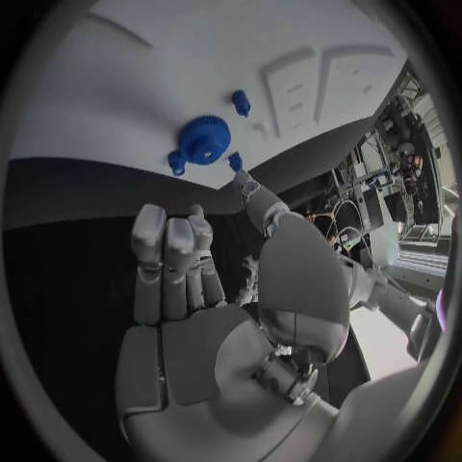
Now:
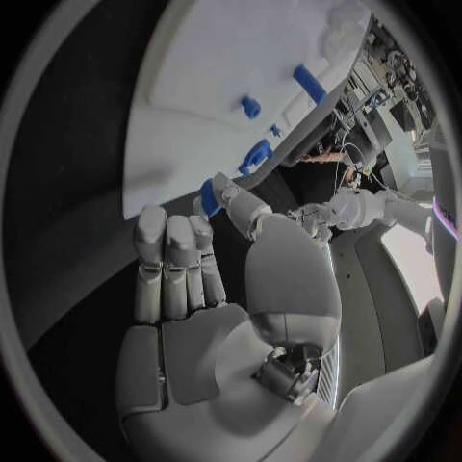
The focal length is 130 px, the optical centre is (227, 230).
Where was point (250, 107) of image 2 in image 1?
moved
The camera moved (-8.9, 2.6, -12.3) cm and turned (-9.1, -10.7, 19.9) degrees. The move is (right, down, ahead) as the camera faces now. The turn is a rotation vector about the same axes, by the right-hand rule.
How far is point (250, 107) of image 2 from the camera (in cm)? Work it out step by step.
Same point in image 1: it moved, so can't triangulate
Depth by eye ≈ 8.5 cm
